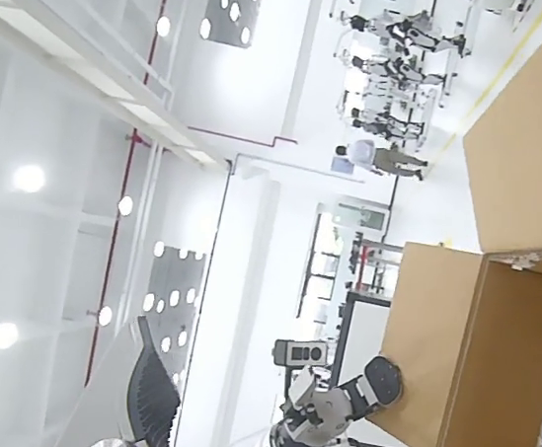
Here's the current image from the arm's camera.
How far is the surface at (453, 303) from me, looking through this camera? Answer in a sentence. -> The range from the camera to the surface at (453, 303) is 1.5 feet.
The surface at (45, 78) nearer to the lens than the surface at (208, 79)? -> Yep.
The surface at (323, 129) or the surface at (20, 306): which one is farther away from the camera? Answer in a sentence. -> Between the surface at (323, 129) and the surface at (20, 306), the one lying at greater depth is the surface at (323, 129).
